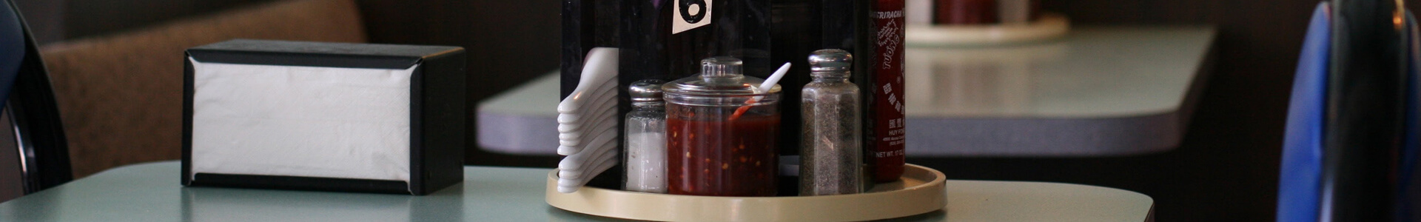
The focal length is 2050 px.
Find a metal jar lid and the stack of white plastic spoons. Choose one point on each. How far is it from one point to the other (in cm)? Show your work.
Metal jar lid: at (718, 84), depth ≈ 143.3 cm
Stack of white plastic spoons: at (588, 123), depth ≈ 148.9 cm
Difference across the image ≈ 9.7 cm
Depth difference = 148.9 − 143.3 = 5.6 cm
Distance = √(difference across the image² + depth difference²) = √(9.7² + 5.6²) = 11.2 cm
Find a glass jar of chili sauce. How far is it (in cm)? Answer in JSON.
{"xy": [721, 132], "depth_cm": 144.0}
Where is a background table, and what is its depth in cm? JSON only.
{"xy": [983, 94], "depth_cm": 250.8}
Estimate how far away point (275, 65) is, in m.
1.65
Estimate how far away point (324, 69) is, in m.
1.64
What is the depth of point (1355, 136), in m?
1.14
